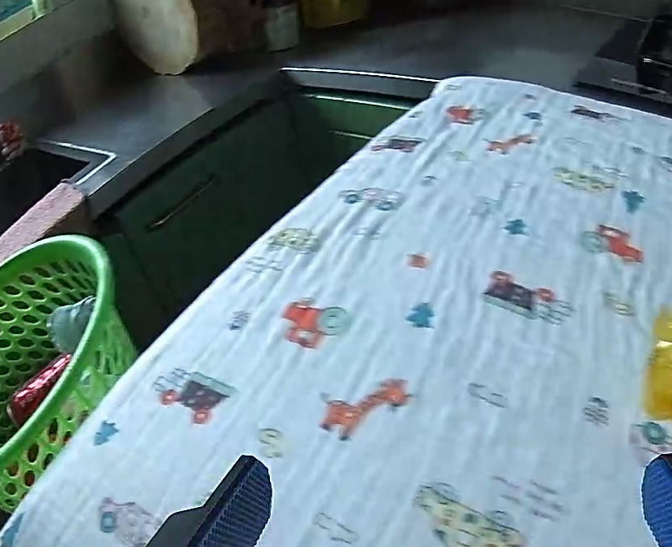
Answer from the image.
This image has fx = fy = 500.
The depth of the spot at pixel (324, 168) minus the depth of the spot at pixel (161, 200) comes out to 17.5 cm.
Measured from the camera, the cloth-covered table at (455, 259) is 32.3 cm away.
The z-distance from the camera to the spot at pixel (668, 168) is 35.8 cm.
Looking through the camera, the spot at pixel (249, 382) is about 28.5 cm away.
